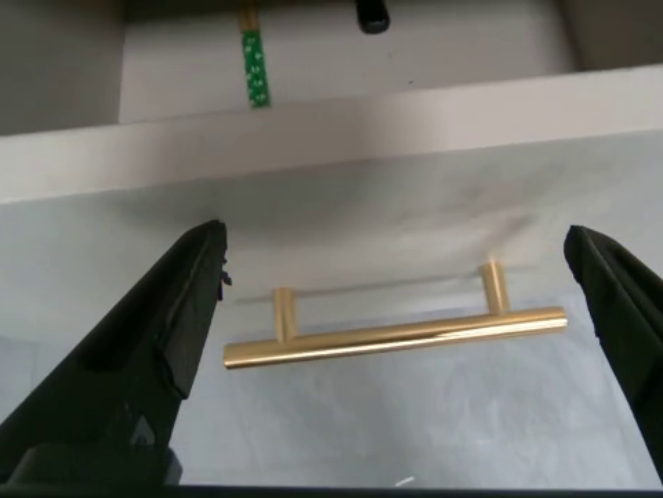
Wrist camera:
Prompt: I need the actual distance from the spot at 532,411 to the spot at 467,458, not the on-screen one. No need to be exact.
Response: I get 11 centimetres.

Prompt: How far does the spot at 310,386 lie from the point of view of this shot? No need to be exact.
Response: Roughly 61 centimetres.

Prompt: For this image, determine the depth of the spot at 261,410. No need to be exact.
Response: Looks like 62 centimetres.

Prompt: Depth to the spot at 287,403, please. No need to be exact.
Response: Depth: 62 centimetres.

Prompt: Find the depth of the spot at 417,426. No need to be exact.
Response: About 62 centimetres from the camera.

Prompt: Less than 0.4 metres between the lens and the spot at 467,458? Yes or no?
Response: No

